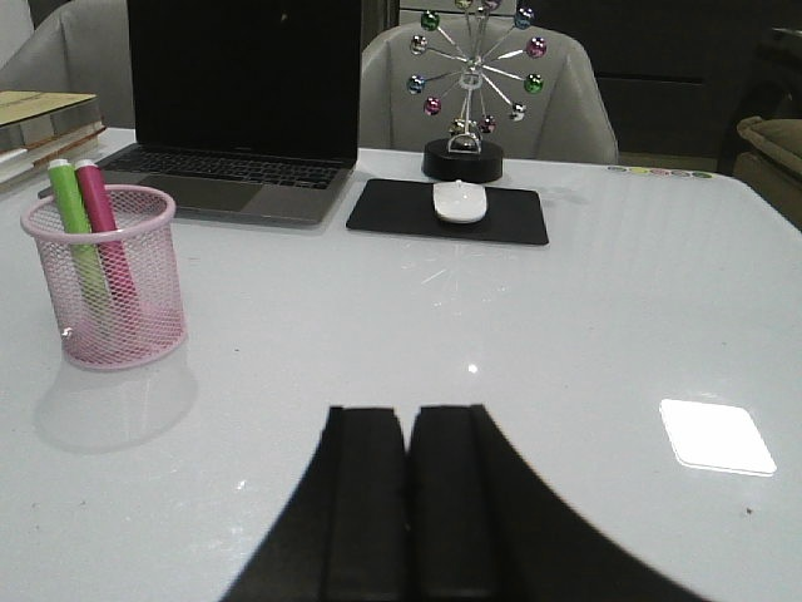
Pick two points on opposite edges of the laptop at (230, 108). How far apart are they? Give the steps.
Real span ~ 29.8 cm
Edges: (134, 105), (358, 113)
Apparent span = sqrt((358 - 134)**2 + (113 - 105)**2) = 224 px
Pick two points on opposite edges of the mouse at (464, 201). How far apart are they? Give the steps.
Real span ~ 5.5 cm
Edges: (434, 201), (485, 201)
Apparent span = 485 - 434 = 51 px
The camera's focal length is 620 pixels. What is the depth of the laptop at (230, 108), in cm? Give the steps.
Distance from the camera = focal length * real span / apparent span = 620 * 29.8 / 224 = 82.5 cm
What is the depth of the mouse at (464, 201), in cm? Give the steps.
Distance from the camera = focal length * real span / apparent span = 620 * 5.5 / 51 = 66.9 cm
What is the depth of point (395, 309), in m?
0.497
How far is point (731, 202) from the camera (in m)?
0.754
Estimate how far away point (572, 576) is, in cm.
7.0
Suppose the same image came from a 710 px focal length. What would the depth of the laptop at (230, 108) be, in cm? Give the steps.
Distance from the camera = focal length * real span / apparent span = 710 * 29.8 / 224 = 94.5 cm
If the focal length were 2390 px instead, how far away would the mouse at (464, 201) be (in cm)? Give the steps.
Distance from the camera = focal length * real span / apparent span = 2390 * 5.5 / 51 = 257.7 cm
